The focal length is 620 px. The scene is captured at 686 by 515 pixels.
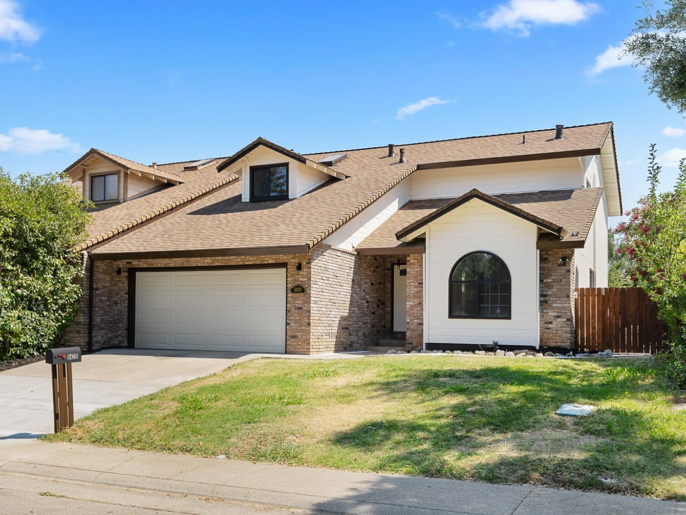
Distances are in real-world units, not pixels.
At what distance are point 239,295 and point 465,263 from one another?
6090mm

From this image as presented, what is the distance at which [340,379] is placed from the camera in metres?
10.6

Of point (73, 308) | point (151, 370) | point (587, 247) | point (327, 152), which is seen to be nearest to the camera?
point (151, 370)

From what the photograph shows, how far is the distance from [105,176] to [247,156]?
6.07m

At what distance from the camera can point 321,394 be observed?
9.74m

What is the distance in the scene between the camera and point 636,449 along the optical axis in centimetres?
686

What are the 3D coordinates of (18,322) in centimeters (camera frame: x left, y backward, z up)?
(766, -1459, -152)

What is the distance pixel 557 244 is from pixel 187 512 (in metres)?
11.8

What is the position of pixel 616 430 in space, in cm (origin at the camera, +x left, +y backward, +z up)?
(-321, -739, -203)

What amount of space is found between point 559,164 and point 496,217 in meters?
5.14

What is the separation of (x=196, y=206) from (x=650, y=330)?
13944 millimetres

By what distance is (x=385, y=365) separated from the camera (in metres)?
11.6

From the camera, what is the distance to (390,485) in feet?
20.9

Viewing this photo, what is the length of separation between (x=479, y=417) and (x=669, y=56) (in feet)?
22.2

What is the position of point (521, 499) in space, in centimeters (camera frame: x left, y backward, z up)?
(-166, -587, -226)

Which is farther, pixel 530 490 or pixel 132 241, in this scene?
pixel 132 241

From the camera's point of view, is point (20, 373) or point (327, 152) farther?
point (327, 152)

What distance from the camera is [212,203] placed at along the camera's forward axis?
20832 mm

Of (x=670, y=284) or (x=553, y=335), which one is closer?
(x=670, y=284)

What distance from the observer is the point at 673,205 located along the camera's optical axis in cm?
1134

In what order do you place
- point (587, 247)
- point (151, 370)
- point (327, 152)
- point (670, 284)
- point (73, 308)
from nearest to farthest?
point (670, 284) < point (151, 370) < point (73, 308) < point (587, 247) < point (327, 152)

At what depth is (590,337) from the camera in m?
16.0

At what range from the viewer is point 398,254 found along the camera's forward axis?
1759 centimetres
